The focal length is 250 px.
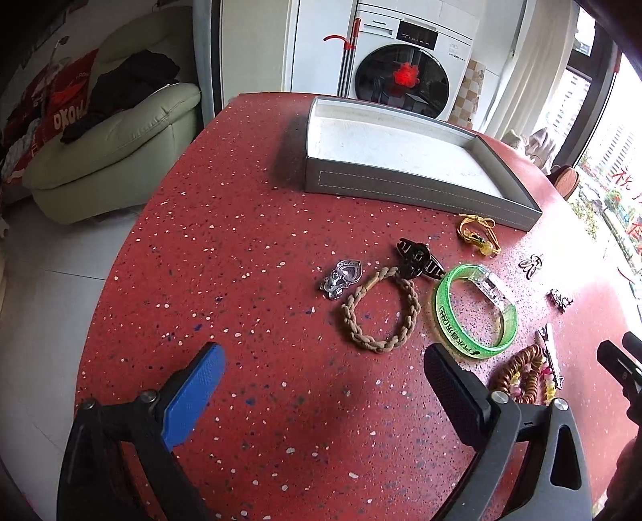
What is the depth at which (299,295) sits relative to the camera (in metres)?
0.16

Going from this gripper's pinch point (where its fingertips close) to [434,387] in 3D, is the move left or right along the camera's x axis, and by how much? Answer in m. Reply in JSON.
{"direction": "right", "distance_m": 0.050}

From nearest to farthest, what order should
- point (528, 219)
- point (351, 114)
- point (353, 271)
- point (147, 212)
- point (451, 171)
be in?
point (353, 271)
point (147, 212)
point (528, 219)
point (451, 171)
point (351, 114)

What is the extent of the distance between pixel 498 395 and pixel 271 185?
23.1 cm

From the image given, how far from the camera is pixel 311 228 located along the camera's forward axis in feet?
0.63

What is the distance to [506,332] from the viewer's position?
149mm

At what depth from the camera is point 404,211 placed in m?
0.22

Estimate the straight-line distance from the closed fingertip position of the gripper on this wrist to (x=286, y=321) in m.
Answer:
0.03

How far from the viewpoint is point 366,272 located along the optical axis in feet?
0.57

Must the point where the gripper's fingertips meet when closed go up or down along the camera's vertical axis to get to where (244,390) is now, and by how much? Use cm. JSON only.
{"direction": "down", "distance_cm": 3.0}

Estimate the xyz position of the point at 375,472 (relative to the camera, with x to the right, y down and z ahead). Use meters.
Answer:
(0.028, 0.108, 0.101)

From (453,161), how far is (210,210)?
0.32 m

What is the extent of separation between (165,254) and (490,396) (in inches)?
8.59

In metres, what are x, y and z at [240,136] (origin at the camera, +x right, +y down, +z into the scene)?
(-0.111, -0.184, 0.280)

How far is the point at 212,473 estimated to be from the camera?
3.60 inches

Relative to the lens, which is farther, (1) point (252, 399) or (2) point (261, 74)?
(2) point (261, 74)

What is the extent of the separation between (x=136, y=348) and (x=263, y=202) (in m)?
0.16

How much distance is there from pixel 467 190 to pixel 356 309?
16.2 centimetres

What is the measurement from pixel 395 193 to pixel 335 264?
0.311 ft

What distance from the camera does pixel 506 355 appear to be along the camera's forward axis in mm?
146

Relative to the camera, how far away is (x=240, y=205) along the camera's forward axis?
20.2 centimetres

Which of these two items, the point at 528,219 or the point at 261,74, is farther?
the point at 261,74

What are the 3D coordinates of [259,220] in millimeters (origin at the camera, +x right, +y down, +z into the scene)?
(-52, -44, 193)

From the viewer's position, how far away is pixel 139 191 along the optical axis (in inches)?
28.74

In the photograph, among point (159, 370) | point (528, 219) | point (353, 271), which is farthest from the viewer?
point (528, 219)

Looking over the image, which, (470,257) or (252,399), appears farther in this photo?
(470,257)

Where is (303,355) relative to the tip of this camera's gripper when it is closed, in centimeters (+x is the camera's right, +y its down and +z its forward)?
(-1.1, 1.2, 0.7)
